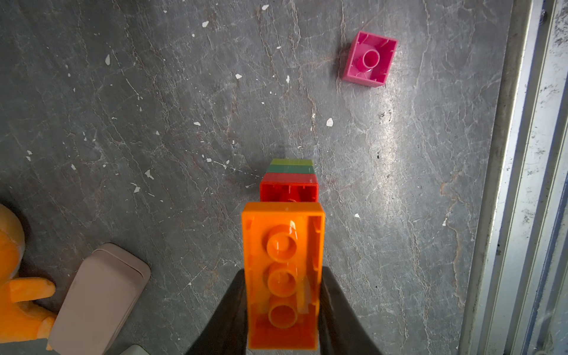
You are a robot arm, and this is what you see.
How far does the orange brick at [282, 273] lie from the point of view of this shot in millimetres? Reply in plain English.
Close to 83 mm.
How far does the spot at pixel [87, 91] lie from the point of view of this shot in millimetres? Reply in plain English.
Close to 202 mm.
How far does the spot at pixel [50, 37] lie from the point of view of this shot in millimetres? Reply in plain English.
Close to 192 mm.
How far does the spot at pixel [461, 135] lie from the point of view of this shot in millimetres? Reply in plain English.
Close to 186 mm.
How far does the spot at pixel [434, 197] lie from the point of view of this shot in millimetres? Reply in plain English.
Close to 202 mm.
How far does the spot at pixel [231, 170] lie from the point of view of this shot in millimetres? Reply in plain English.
Close to 211 mm.
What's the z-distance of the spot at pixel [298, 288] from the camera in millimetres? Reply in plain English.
Roughly 83 mm from the viewpoint.
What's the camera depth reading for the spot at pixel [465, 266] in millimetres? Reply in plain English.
I'd estimate 218 mm.
